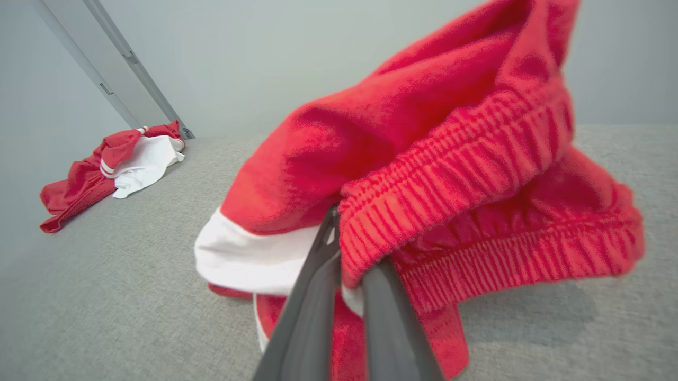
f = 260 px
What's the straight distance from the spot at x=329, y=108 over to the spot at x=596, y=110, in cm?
Around 57.4 cm, point to point.
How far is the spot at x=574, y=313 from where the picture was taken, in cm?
Looks like 11.7 cm.
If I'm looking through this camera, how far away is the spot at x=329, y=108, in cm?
Roughly 8.2 cm.
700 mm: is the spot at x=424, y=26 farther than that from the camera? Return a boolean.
false
